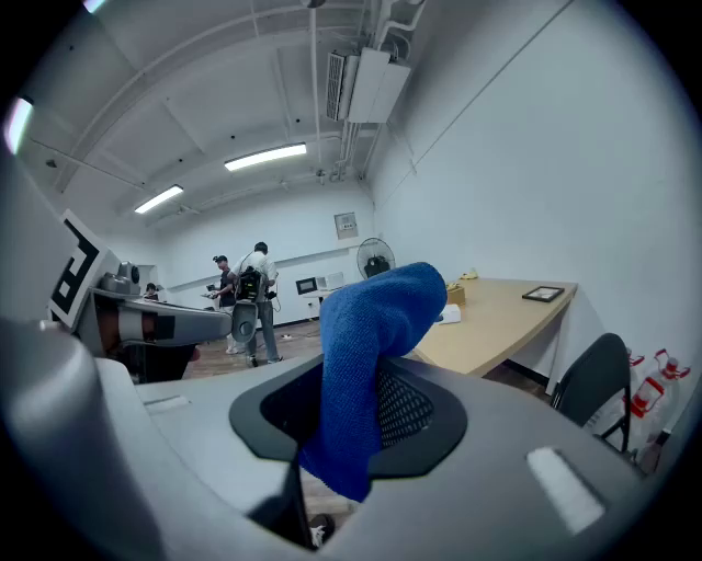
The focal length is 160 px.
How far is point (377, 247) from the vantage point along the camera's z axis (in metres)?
2.782

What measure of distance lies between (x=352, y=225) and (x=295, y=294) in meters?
2.036

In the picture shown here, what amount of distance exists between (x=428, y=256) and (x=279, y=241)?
3015mm

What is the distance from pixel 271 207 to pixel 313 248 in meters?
1.354

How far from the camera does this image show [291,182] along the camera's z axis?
3.182m

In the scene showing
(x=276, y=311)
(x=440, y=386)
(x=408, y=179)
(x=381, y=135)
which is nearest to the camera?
(x=440, y=386)

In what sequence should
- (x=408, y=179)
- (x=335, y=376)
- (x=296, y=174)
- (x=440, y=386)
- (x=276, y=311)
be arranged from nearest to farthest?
(x=440, y=386) → (x=335, y=376) → (x=408, y=179) → (x=296, y=174) → (x=276, y=311)

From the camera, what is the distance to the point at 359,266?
9.377ft

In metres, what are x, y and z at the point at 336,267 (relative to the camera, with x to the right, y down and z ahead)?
(-0.374, -0.205, 3.712)

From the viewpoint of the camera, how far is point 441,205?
155.2cm

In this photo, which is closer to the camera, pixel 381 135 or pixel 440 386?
pixel 440 386

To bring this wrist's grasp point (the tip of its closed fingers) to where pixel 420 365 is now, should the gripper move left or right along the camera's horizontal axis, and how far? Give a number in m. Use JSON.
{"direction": "right", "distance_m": 0.046}

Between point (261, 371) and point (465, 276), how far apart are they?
1.639m

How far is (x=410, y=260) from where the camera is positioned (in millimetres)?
2526

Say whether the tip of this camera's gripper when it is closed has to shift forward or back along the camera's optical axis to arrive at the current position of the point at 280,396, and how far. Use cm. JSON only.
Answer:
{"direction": "back", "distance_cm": 4.6}

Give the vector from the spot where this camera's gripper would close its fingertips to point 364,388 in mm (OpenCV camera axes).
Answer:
(14, 10, -23)

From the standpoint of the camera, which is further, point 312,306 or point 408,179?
point 312,306

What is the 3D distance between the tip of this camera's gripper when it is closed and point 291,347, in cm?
266.7

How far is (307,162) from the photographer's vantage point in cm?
282.6

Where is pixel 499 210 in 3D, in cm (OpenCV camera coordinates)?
(105.7, -47.6, 91.3)

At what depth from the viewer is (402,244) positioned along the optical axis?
271.3 cm

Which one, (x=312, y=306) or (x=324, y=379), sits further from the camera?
(x=312, y=306)

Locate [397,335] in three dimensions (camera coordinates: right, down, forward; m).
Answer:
(0.029, 0.039, 0.103)

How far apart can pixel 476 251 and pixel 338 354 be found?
63.14 inches

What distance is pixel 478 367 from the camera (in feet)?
1.072

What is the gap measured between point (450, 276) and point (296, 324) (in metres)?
3.147

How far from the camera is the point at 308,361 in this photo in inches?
3.48
